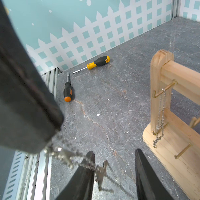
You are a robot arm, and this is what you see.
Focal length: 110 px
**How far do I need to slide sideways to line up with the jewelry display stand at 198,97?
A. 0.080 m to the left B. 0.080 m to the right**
B. 0.080 m to the right

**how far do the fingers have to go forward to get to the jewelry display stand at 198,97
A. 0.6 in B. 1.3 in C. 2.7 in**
B. 1.3 in

